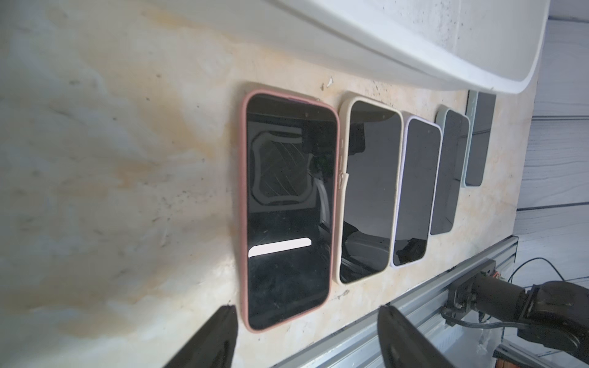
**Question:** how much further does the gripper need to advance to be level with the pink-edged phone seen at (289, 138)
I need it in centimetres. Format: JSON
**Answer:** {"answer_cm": 7.4}

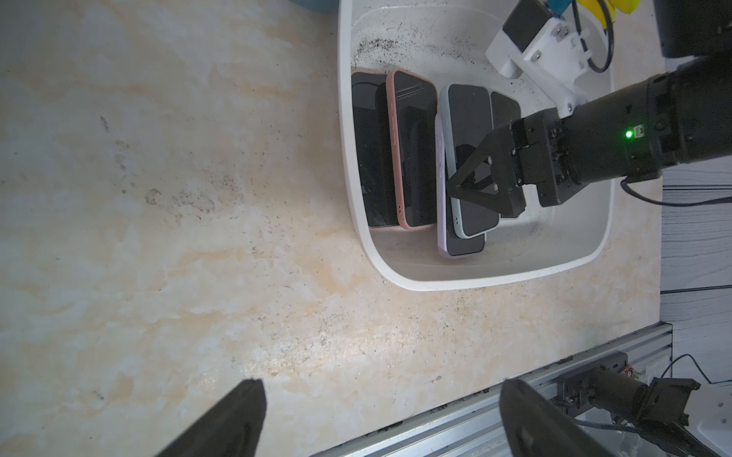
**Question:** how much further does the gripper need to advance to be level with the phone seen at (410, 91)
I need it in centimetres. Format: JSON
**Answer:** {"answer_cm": 22.6}

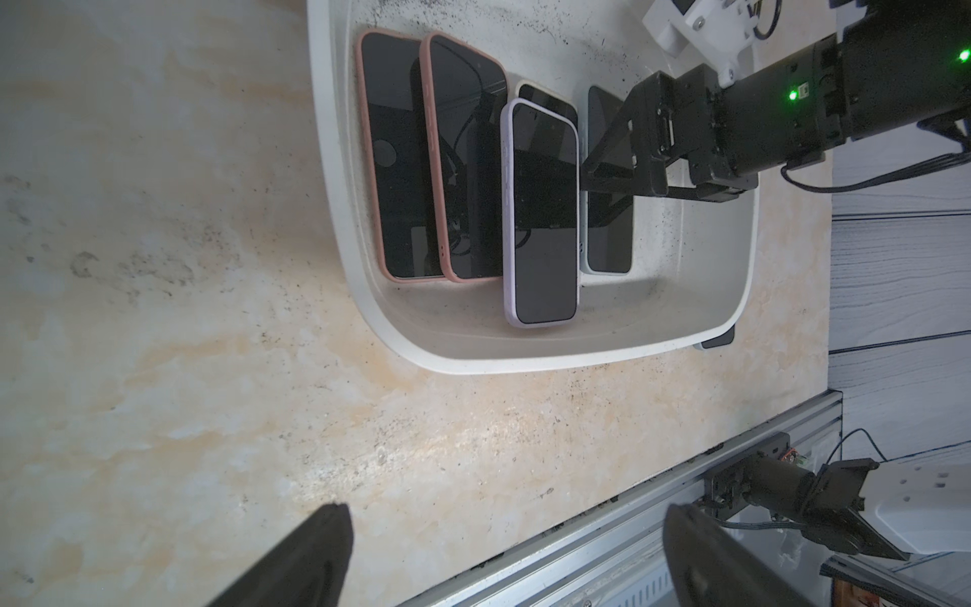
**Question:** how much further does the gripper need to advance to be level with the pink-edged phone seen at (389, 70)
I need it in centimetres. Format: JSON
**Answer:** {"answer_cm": 18.3}

